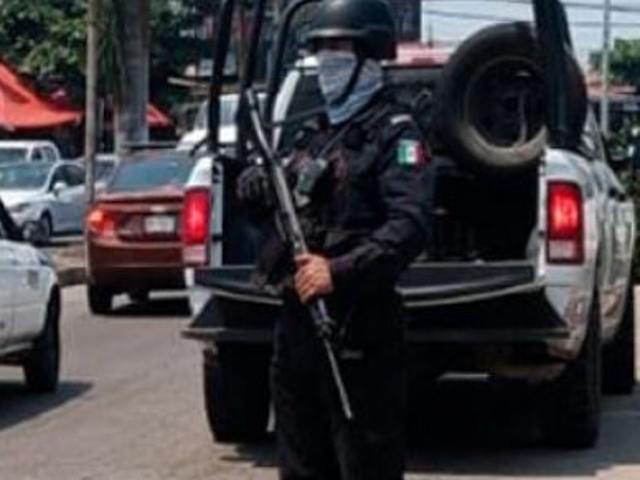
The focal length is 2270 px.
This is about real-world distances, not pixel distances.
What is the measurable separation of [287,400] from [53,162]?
31.2 m

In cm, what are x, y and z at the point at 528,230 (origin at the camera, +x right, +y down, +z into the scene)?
(106, -5, 1171)

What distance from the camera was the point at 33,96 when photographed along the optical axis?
155 ft

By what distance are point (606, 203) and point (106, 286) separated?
377 inches

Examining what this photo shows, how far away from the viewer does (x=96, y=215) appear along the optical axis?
69.4ft

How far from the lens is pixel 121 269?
21.3 metres

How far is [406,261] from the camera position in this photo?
6.87 meters

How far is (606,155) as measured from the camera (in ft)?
48.2

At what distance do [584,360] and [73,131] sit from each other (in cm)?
4059

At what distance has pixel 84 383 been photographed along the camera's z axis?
15371 millimetres

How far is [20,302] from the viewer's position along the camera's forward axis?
45.7ft

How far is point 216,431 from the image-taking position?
11951 mm

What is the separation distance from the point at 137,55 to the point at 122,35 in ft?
1.99

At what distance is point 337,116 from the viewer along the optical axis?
7126 millimetres

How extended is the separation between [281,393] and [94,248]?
1448 cm

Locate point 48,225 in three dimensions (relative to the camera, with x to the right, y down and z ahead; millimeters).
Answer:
(-4259, -234, 35431)

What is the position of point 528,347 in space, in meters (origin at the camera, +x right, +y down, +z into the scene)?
(1.00, 0.52, 11.06)
